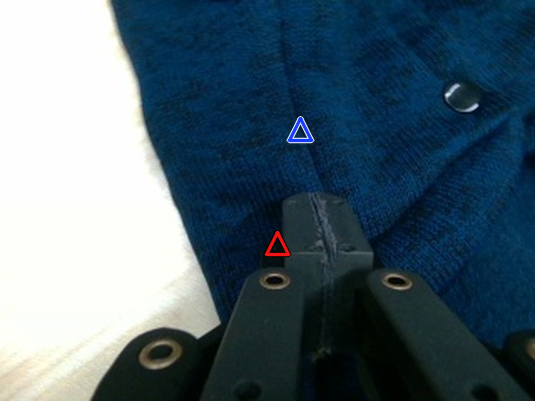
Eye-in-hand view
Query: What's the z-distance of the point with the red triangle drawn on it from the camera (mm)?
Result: Maybe 89 mm.
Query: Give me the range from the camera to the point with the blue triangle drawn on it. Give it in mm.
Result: 102 mm, roughly.
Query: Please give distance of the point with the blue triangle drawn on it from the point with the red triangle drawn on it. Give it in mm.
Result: Around 34 mm, point to point.
